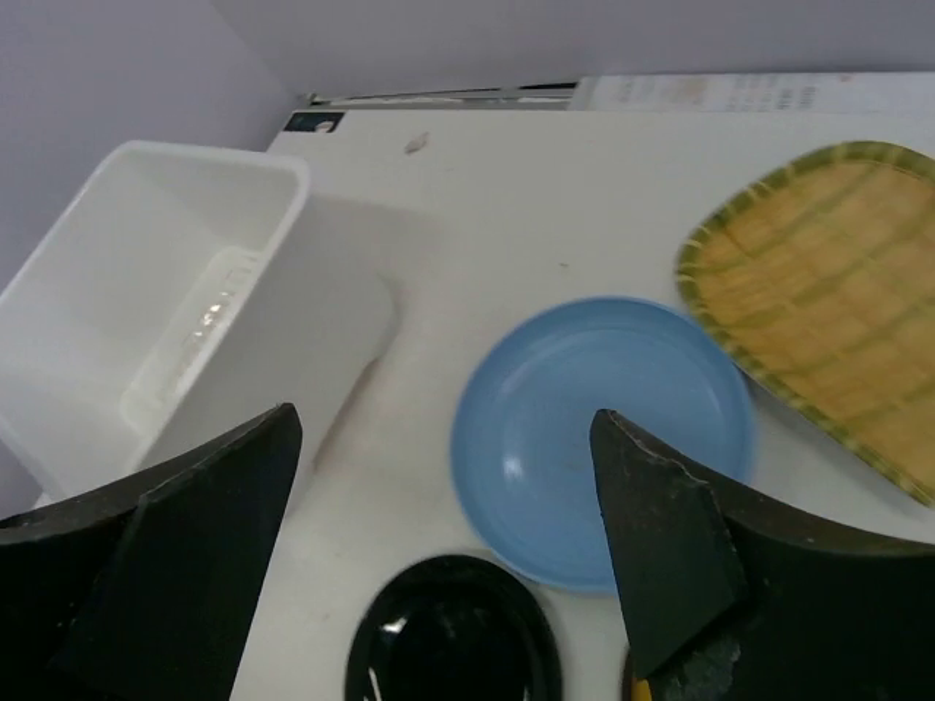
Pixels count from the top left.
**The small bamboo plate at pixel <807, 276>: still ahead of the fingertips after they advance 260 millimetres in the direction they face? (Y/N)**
N

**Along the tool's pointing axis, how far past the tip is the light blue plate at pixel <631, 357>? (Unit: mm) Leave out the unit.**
173

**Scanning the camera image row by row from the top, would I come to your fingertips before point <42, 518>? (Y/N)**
Y

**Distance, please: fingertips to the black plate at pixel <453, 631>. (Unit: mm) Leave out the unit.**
272

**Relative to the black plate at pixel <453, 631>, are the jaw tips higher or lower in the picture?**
higher

